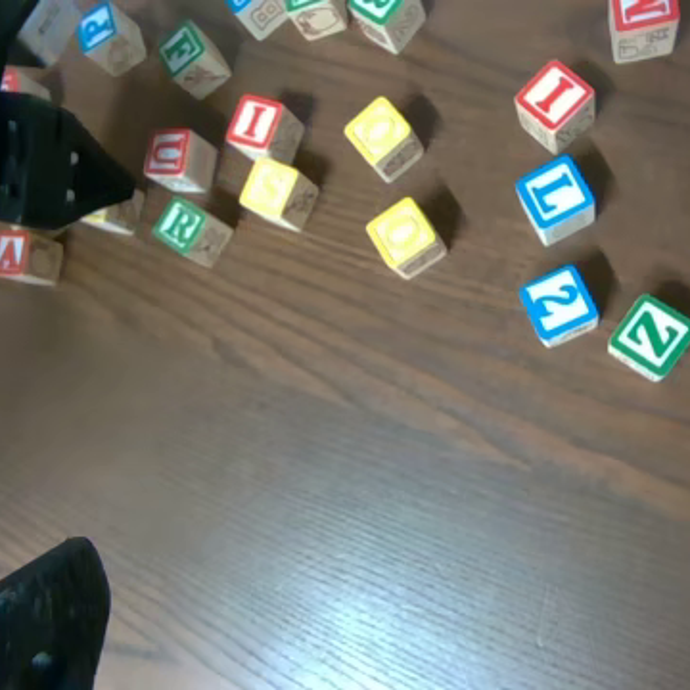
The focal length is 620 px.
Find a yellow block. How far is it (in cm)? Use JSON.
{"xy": [376, 131], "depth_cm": 34.4}
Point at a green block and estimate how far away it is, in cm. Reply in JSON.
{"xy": [654, 336], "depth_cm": 28.7}
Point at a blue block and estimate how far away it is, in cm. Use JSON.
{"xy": [554, 298], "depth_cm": 30.3}
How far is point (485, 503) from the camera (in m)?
0.33
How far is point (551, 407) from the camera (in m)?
0.33
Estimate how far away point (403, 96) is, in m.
0.38
